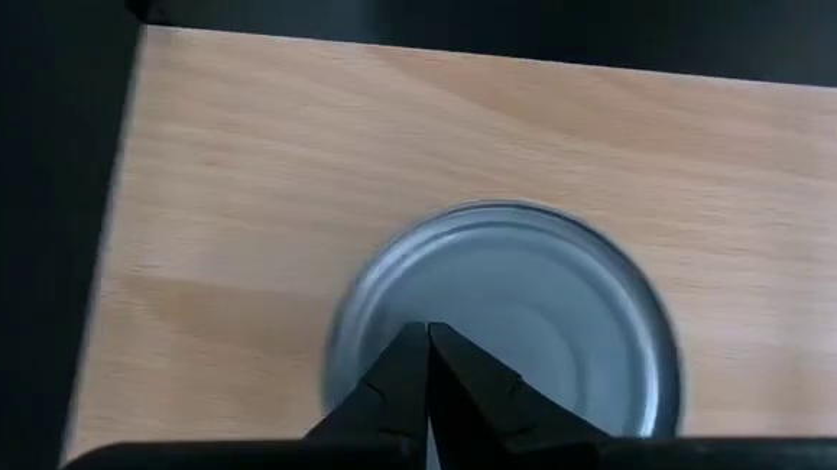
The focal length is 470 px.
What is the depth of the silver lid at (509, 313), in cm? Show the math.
Actual span ≈ 9.7 cm
Edge pixels: (341, 299), (670, 327)
Span in the image = √((670 − 341)² + (327 − 299)²) = 330 px
Distance = focal length × actual span ÷ span in the image = 470 × 9.7 ÷ 330 = 13.8 cm
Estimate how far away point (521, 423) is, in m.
0.06
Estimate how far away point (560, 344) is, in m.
0.14
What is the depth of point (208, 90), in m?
0.15
